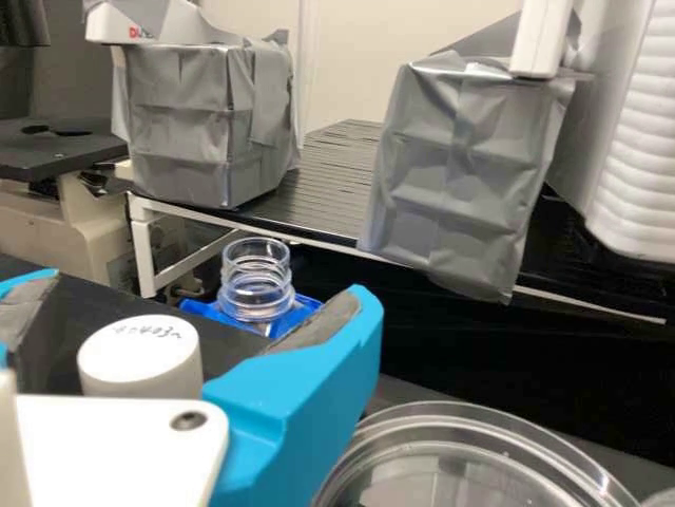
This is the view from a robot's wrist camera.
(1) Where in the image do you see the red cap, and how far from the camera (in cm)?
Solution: I can't see the red cap here.
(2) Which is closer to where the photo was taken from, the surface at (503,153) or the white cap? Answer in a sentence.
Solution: The white cap is nearer.
